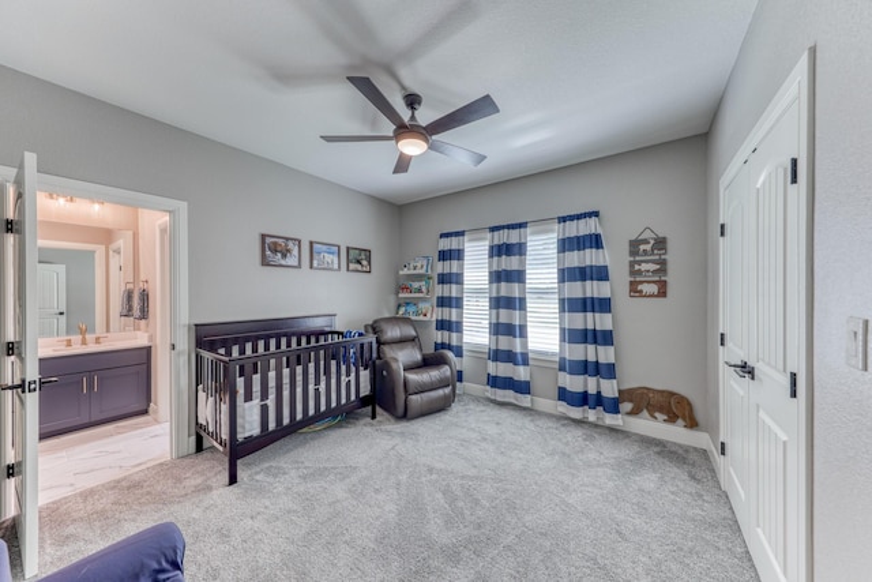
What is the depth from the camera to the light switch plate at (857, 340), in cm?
87.1
